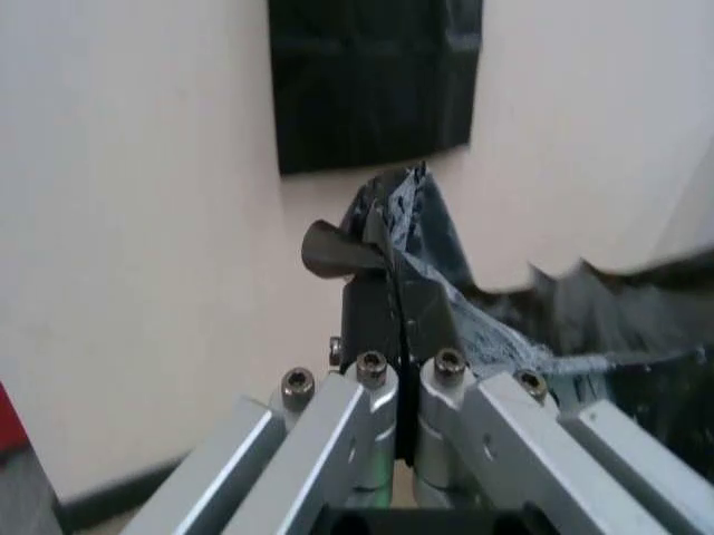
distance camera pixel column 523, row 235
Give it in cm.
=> roughly 70.9 cm
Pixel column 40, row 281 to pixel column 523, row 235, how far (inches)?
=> roughly 30.4 in
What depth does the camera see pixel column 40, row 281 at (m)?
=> roughly 0.445 m
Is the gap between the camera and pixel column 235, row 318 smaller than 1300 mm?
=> yes
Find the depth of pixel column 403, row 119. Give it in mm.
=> roughly 489 mm
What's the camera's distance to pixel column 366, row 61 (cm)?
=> roughly 44.1 cm
